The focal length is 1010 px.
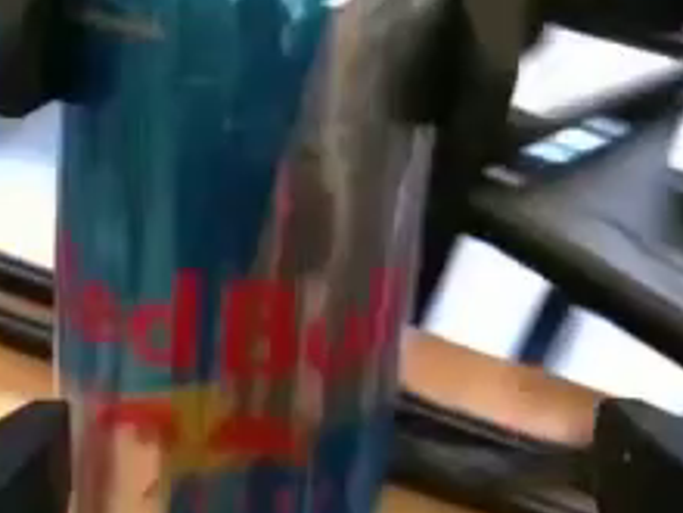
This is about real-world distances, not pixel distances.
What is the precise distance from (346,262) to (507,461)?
0.58m

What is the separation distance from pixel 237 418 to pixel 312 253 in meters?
0.02

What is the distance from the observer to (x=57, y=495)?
0.10 meters

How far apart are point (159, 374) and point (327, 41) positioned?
0.04 metres

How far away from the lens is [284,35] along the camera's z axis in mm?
101

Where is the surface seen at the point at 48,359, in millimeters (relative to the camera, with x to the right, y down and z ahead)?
(-202, 70, 670)

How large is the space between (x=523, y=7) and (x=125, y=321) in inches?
2.27

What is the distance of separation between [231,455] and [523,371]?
0.70 m

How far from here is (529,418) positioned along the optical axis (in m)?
0.75

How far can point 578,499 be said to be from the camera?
690mm

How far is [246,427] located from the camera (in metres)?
0.12

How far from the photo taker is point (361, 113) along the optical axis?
10.7cm

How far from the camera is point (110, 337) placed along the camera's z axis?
116 millimetres

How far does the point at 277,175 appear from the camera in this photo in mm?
107

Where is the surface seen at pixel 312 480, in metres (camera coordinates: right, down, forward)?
(-0.004, 0.027, 0.121)

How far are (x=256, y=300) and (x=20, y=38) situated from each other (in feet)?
0.13

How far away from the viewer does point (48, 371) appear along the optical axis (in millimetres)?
663

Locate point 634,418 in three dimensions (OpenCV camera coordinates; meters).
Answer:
(0.028, 0.016, 0.102)
